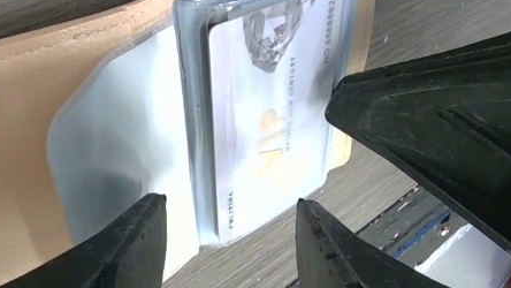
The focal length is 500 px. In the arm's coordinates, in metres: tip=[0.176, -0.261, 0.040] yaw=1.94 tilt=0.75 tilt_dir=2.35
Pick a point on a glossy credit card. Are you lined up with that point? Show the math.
Glossy credit card: pixel (272, 119)
Spot straight below the gripper: (189, 172)
Error right in the picture ≈ 0.031 m
Error up in the picture ≈ 0.011 m
Picture right, in the arm's axes = (cos(yaw), sin(yaw)) = (cos(1.94), sin(1.94)) = (-0.361, 0.933)
Picture up, in the arm's axes = (-sin(yaw), cos(yaw)) = (-0.933, -0.361)
Move = error right × picture right + error up × picture up = 0.031 × (-0.361, 0.933) + 0.011 × (-0.933, -0.361) = (-0.021, 0.025) m
Target = tip + move = (0.176, -0.261) + (-0.021, 0.025) = (0.155, -0.236) m
Length of the move = √((-0.021)² + 0.025²) = 0.033 m
Lined up (within 0.02 m)? 0.033 ≥ 0.02, so no
